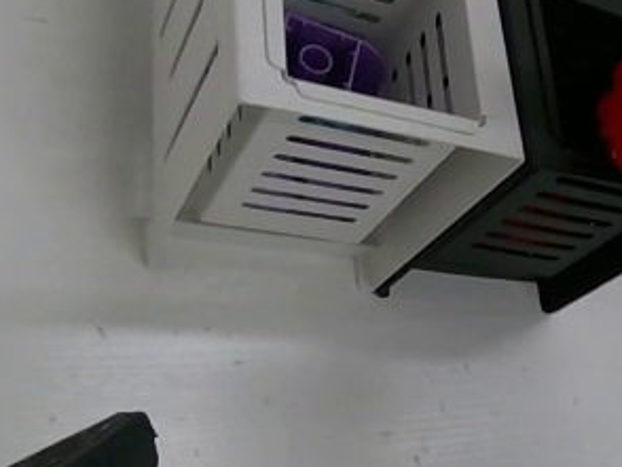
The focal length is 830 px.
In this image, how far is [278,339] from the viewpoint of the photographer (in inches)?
14.71

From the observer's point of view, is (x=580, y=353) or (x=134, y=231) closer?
(x=134, y=231)

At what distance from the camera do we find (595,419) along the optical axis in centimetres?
41.9

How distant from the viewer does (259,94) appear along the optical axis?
0.263m

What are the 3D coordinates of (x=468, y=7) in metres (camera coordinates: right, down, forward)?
(0.060, -0.084, 0.318)

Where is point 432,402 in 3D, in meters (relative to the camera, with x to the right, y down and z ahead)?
(0.058, 0.081, 0.388)

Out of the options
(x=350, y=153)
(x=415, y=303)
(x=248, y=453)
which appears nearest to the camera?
(x=350, y=153)

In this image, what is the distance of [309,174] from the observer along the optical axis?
0.322 meters

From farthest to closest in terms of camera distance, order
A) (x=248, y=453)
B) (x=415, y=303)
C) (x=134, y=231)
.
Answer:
(x=415, y=303)
(x=134, y=231)
(x=248, y=453)

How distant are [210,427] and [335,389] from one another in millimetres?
60

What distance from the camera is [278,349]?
371mm

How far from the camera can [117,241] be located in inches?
14.42

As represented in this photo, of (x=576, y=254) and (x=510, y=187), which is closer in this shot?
(x=510, y=187)

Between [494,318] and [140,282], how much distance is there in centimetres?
17.9

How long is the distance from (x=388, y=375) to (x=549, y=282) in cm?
11.0

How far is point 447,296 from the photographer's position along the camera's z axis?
418mm

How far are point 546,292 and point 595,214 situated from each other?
0.094 meters

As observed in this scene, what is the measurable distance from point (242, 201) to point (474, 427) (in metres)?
0.158

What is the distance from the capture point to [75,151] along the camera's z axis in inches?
14.89

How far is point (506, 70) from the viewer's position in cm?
31.4

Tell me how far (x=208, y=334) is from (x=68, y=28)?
0.155 meters

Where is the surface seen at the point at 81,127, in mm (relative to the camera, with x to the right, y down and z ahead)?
(-98, -44, 384)

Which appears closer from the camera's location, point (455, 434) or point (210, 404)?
point (210, 404)
